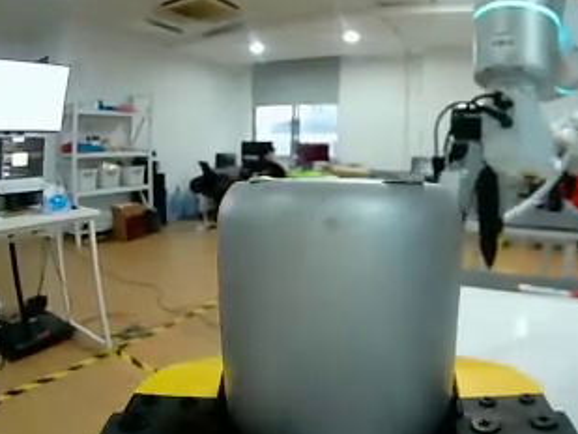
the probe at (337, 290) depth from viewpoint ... 7 cm.
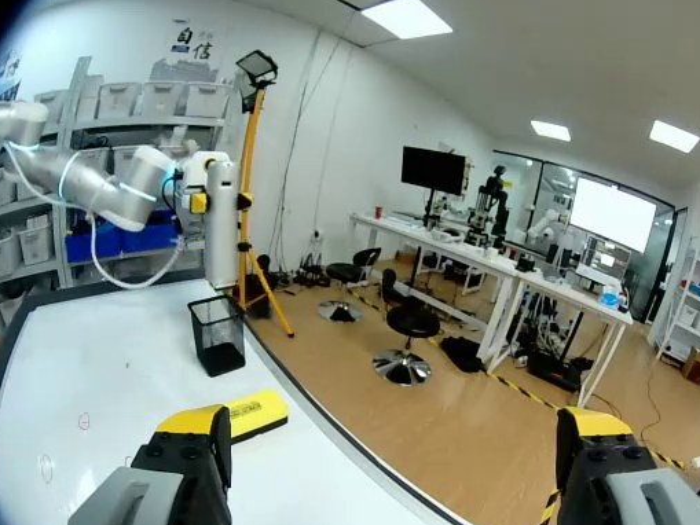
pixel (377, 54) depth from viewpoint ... 288 cm.
